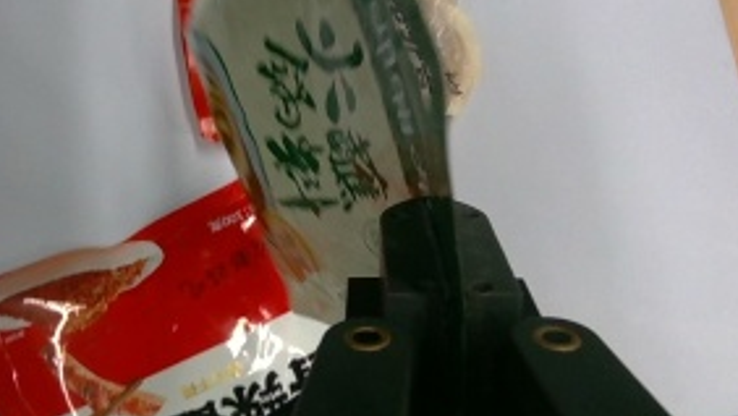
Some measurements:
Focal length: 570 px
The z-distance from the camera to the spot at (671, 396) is 322 millimetres.
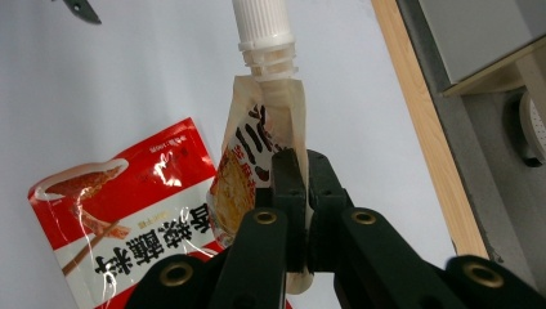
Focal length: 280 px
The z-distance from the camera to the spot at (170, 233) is 263 millimetres.
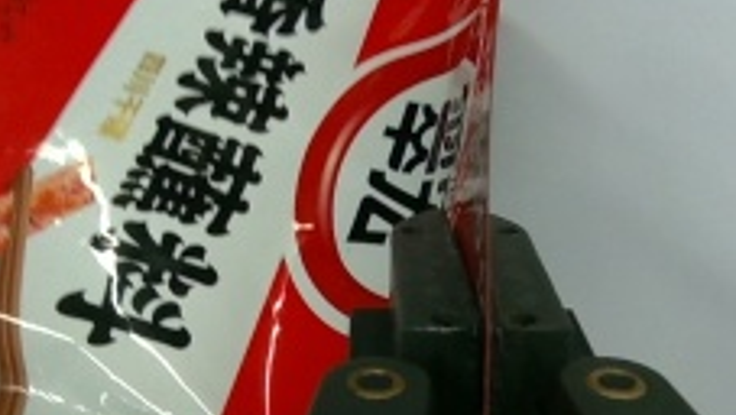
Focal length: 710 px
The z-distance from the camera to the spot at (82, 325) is 147 millimetres.
